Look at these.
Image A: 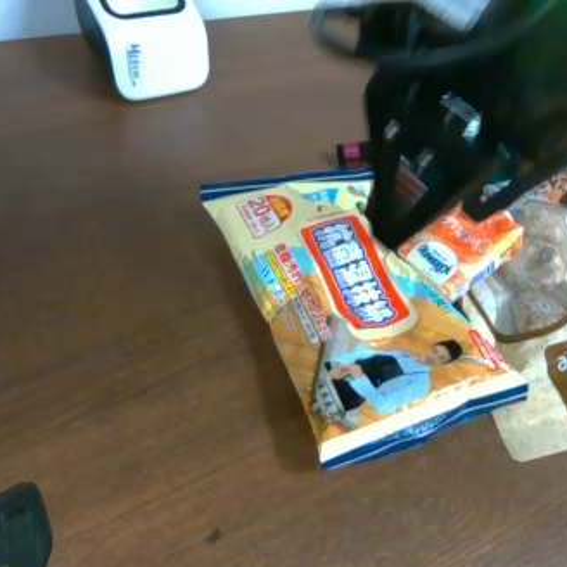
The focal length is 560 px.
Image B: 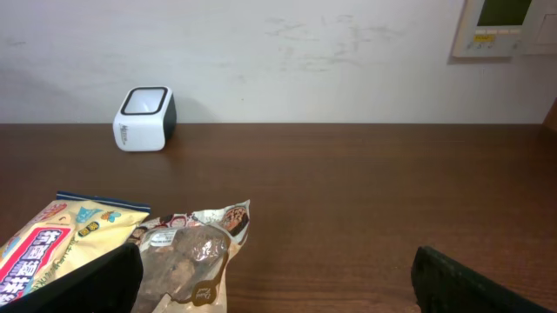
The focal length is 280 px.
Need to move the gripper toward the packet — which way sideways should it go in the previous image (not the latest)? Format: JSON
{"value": "right"}
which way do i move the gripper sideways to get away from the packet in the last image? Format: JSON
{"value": "right"}
